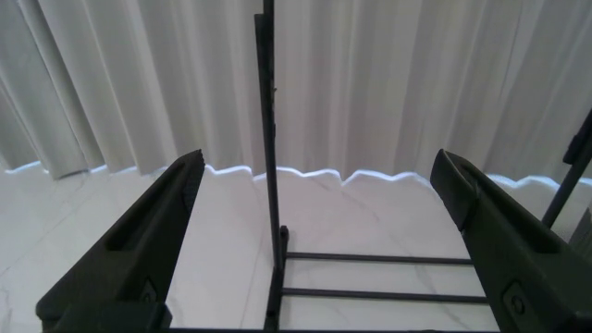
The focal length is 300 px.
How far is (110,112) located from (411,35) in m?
1.289

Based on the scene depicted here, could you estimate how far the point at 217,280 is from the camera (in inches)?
36.77

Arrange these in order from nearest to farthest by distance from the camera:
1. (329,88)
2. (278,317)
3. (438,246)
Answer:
(278,317) < (438,246) < (329,88)

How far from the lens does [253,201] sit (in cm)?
128.0

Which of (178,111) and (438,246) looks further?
(178,111)

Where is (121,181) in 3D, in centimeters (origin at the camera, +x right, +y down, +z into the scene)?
(-80.6, 6.2, 139.0)

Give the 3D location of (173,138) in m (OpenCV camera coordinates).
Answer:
(-0.556, -0.139, 1.374)

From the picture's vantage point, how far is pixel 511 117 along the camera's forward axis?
3.981ft

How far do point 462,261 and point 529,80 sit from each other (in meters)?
0.741

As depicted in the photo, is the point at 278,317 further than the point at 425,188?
No

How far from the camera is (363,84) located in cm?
122.6

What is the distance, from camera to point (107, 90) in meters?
1.266

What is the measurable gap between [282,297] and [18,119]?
4.563ft

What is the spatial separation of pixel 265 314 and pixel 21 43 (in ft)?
4.583

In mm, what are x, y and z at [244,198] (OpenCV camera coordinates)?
(-213, 129, 1291)

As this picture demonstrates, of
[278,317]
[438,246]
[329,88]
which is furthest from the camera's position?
[329,88]

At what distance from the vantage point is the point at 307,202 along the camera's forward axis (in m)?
1.279

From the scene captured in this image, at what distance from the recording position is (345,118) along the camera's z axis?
1.285 metres

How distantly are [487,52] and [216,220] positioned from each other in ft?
3.952

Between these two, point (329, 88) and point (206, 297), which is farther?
point (329, 88)

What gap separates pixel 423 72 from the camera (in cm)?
117.5

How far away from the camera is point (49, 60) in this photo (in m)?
1.204

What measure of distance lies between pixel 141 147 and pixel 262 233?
2.440 feet
